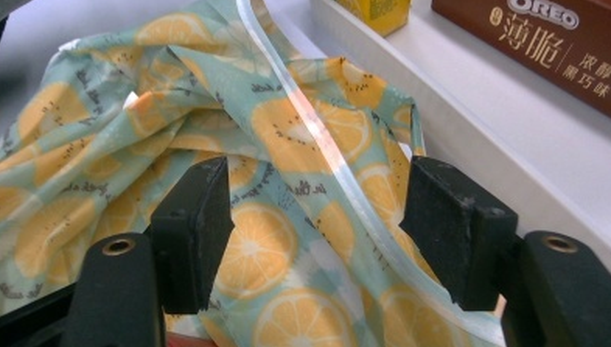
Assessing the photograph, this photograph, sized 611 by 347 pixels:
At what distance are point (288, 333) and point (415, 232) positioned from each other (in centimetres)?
9.8

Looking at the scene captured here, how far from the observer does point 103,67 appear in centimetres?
19.7

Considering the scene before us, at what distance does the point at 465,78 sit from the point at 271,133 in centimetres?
15.4

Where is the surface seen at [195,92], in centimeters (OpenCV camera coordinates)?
(-6.4, -4.7, 19.3)

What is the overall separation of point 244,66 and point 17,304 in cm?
15.6

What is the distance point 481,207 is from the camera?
7.3 centimetres

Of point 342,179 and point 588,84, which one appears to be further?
point 588,84

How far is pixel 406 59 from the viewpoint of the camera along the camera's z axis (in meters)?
0.19

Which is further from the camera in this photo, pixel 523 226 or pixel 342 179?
pixel 523 226

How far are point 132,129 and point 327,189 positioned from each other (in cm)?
12.4

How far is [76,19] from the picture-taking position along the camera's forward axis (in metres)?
0.35

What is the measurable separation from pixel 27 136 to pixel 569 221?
259mm

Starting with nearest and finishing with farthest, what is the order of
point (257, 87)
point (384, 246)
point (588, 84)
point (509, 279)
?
point (509, 279) → point (384, 246) → point (257, 87) → point (588, 84)

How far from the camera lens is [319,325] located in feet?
0.54

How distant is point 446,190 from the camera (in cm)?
8.1

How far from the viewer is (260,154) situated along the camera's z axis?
0.20 metres

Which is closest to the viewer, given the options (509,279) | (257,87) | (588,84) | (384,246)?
(509,279)

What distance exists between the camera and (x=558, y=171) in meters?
0.18

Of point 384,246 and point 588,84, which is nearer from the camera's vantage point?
point 384,246

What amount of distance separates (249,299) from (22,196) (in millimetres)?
124

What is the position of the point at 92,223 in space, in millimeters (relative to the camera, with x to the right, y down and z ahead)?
(-130, 30, 203)

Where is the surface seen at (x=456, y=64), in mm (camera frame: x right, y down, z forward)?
(103, -74, 231)

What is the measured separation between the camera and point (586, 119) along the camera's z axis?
19.5cm
